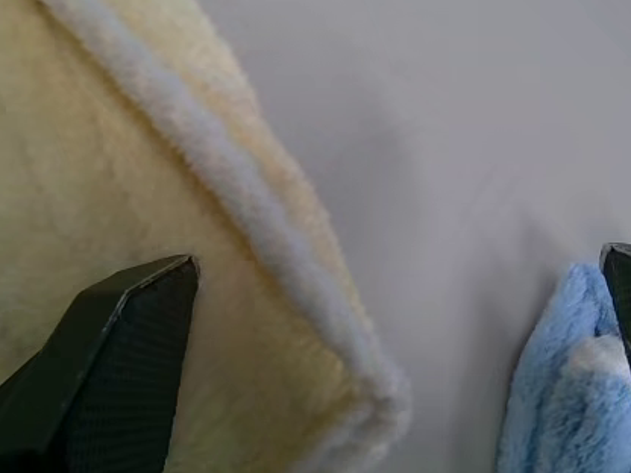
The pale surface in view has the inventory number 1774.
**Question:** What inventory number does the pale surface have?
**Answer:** Number 1774

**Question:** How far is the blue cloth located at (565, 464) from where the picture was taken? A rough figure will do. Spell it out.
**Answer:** One hundred eighteen millimetres.

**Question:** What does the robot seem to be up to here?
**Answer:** It seems to be handling soft cloths, perhaps getting ready to pick up or fold one.

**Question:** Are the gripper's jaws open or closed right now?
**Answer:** The gripper is open, with its two dark fingers far apart.

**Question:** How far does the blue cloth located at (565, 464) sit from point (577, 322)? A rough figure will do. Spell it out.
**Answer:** Thirty-five millimetres.

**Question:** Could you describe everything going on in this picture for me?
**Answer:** A fluffy yellow cloth with a whitish edge fills the left side, and part of a fluffy blue cloth with a whitish patch shows at the lower right. Both lie on a plain pale grey surface. Dark gripper fingers reach in from the left and right edges of the view.

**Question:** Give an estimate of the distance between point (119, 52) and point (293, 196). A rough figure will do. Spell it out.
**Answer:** Thirty-seven millimetres.

